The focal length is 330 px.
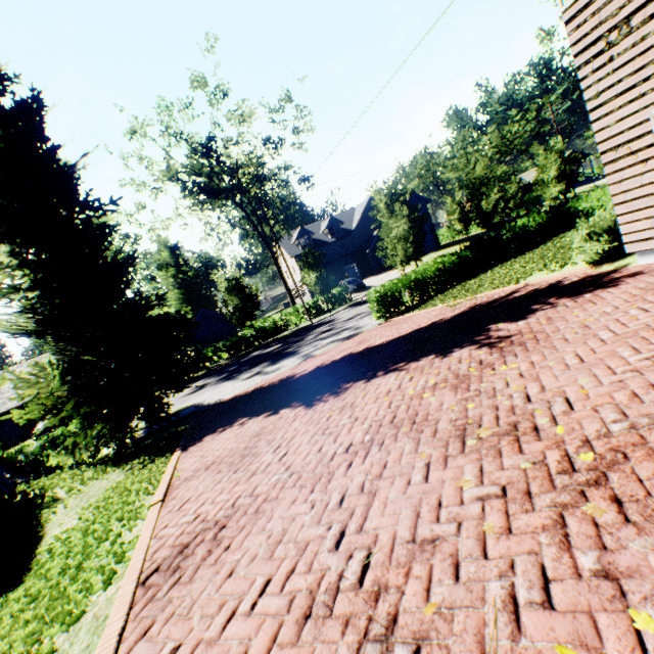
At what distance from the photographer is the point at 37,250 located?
1045 centimetres

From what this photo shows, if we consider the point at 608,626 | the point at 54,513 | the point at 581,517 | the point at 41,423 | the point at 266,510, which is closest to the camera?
the point at 608,626

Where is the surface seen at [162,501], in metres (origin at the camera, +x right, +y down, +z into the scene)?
(-2.59, 2.75, 5.16)

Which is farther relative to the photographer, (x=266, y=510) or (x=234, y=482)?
(x=234, y=482)

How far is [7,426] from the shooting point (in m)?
33.1

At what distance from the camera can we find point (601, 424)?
110 inches

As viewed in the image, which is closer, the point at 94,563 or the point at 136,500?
the point at 94,563

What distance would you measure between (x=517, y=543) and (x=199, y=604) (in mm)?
2563

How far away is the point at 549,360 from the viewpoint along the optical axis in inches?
168

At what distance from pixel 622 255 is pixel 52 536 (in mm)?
12626

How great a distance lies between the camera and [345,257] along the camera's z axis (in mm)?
49469

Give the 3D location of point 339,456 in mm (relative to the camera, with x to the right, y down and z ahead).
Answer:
(162, 1643, 4156)

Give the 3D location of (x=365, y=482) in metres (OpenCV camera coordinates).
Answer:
(0.40, 1.62, 3.40)

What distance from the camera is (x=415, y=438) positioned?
3805 millimetres

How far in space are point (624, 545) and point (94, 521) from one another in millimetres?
7188

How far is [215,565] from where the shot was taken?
314 centimetres

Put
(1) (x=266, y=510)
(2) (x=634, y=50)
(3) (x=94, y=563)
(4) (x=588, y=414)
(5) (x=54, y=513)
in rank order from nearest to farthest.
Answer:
(4) (x=588, y=414), (1) (x=266, y=510), (3) (x=94, y=563), (2) (x=634, y=50), (5) (x=54, y=513)

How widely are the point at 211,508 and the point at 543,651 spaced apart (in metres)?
3.80

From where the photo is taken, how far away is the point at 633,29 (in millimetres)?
5078

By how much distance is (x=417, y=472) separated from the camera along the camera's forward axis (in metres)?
3.21

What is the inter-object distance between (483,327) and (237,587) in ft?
20.1

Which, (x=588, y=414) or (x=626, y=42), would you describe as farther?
(x=626, y=42)

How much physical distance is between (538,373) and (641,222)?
441 cm
